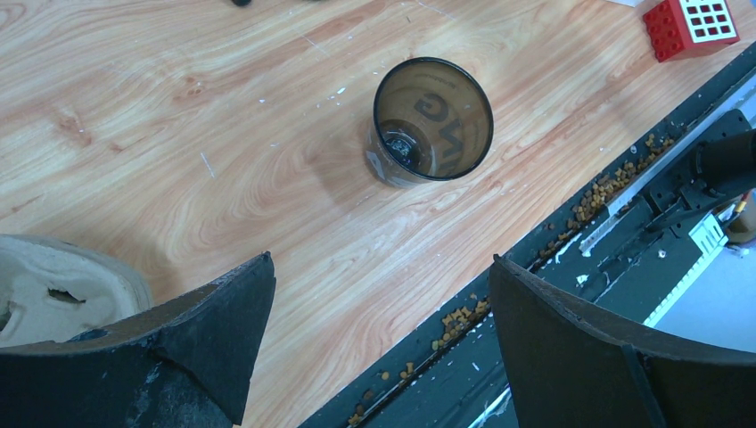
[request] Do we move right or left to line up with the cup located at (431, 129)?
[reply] Right!
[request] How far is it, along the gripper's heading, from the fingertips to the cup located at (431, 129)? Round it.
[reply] Looks like 0.20 meters.
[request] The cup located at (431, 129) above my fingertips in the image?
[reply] Yes.
